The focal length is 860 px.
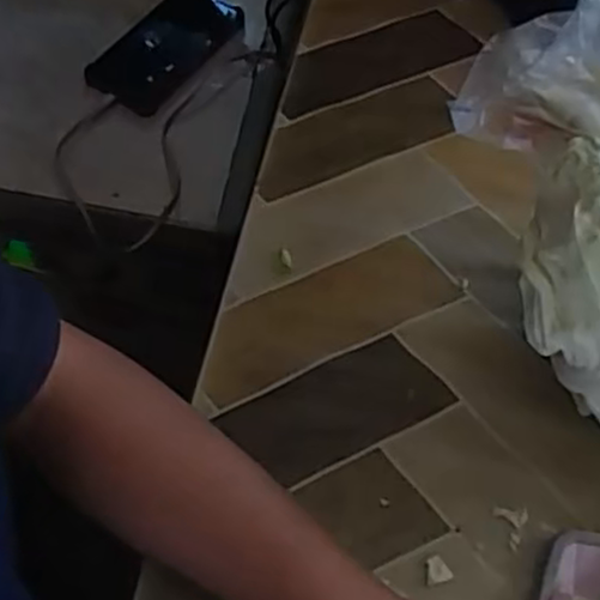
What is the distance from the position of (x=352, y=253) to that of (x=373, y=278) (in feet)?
0.067

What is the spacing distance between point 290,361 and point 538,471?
0.138m

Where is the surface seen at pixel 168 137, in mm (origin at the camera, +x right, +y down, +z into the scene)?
(-116, -143, 748)

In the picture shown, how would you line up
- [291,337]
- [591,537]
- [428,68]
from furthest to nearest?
[428,68] > [291,337] > [591,537]

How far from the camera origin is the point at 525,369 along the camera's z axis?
47.1 centimetres

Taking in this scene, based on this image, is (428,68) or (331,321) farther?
(428,68)

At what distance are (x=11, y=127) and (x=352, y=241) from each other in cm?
40.1

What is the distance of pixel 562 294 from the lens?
387 millimetres

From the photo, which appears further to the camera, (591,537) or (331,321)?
(331,321)

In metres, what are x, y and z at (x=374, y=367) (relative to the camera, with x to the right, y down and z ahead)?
(0.040, 0.036, 0.476)

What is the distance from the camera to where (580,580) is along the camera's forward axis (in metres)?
0.412

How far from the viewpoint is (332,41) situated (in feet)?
1.956

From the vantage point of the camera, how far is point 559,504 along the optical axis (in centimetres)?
44.1

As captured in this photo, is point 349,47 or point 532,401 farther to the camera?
point 349,47

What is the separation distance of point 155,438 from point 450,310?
0.194 meters

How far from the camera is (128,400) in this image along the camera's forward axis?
0.388 metres

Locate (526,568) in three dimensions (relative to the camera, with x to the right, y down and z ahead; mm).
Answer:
(108, 128, 429)

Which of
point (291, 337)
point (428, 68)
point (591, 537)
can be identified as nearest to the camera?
point (591, 537)

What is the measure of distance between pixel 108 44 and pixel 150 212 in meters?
0.189

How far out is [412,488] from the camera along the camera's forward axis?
44.3 centimetres

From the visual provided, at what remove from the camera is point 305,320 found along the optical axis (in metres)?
0.485

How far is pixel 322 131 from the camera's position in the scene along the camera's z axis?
0.554 m

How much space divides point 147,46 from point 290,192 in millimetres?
353
